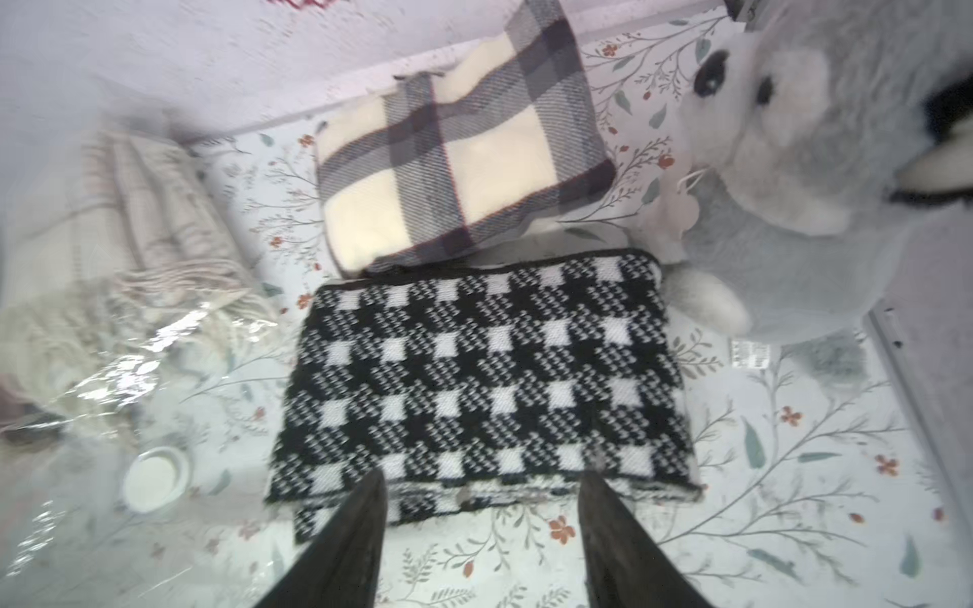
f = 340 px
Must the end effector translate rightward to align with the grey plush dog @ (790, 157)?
Yes.

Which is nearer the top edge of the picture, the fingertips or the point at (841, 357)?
The point at (841, 357).

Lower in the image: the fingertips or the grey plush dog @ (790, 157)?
The fingertips.

